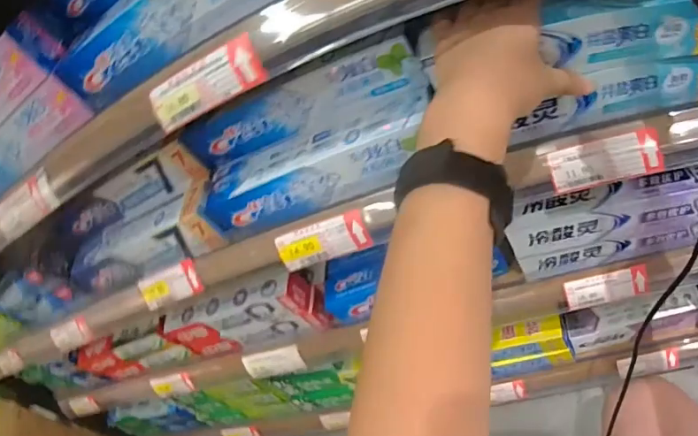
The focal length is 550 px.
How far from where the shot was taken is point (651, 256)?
0.52 meters

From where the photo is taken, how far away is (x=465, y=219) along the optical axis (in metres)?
0.25

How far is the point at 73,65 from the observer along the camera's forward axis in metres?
0.37

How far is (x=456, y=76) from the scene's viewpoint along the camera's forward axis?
0.32 meters

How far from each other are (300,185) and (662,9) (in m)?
0.33

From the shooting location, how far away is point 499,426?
859mm

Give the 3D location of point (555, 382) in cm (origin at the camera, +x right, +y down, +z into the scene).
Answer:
(30.3, 23.8, 73.3)

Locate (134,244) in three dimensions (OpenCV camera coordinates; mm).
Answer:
(-234, 21, 561)

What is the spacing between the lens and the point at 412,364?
0.22 m

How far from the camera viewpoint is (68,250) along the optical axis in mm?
618

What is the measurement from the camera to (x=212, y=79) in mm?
363

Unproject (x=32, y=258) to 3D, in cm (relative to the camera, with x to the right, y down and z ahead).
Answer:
(-39.9, 3.1, 60.2)

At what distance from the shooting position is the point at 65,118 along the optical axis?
416mm
